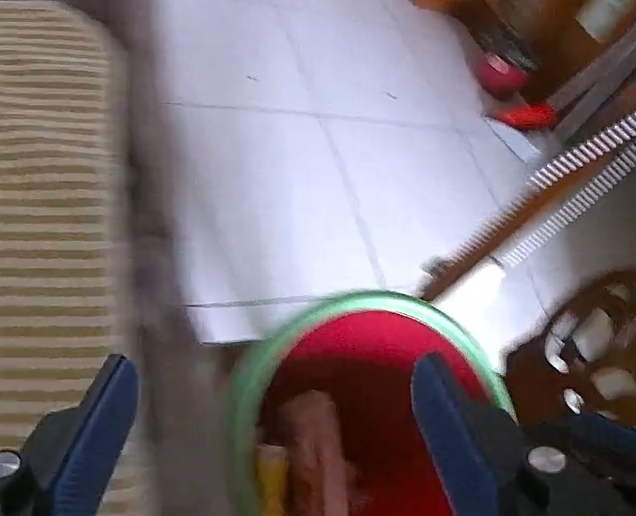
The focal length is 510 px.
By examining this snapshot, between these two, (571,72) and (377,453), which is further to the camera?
(571,72)

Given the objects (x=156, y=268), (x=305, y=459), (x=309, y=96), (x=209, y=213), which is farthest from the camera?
(x=309, y=96)

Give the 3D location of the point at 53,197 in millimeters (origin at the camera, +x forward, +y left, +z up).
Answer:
(231, 134, 30)

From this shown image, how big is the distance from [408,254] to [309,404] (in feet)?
3.12

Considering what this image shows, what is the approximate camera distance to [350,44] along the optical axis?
5.951ft

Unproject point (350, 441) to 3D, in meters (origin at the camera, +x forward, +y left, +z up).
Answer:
(0.508, -0.036, -0.192)

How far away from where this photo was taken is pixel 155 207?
26.4 centimetres

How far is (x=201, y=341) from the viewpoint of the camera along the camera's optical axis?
25.6cm

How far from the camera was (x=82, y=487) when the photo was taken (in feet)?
0.25

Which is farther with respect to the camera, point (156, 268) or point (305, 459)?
point (305, 459)

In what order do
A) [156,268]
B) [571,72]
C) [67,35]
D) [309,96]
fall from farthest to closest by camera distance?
[571,72], [309,96], [67,35], [156,268]

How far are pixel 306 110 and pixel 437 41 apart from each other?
3.264 feet

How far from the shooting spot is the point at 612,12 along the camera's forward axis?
5.446 ft

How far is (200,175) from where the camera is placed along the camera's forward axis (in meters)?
1.23

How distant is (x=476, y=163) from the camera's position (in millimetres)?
1730

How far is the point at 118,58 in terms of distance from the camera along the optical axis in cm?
29.8

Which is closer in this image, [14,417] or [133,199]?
[14,417]

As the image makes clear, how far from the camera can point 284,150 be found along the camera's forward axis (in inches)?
54.51

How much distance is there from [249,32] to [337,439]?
1.50 metres

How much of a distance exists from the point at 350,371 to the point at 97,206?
28.8 cm

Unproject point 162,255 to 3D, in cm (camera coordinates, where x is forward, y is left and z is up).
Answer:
(25.3, 8.0, 0.1)

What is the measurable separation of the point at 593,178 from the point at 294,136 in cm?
107.4

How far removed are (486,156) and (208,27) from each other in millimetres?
1091
